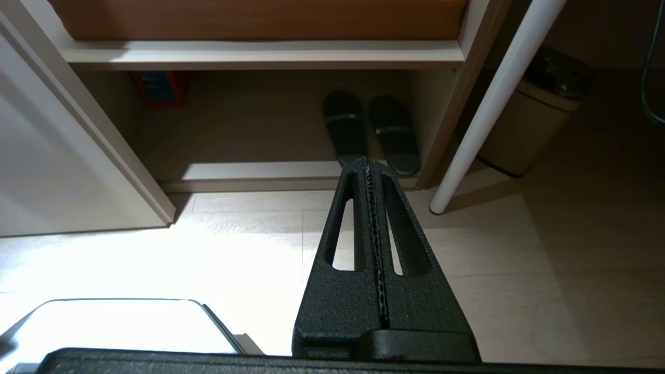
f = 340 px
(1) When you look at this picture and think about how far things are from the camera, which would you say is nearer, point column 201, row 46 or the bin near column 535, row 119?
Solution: point column 201, row 46
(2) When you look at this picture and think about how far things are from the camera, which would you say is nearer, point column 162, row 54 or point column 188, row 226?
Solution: point column 162, row 54
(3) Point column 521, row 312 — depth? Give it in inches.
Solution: approximately 29.6 inches
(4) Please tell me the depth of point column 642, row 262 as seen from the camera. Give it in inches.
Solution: approximately 32.1 inches
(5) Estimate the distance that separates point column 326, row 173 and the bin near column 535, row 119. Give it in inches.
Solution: approximately 20.0 inches
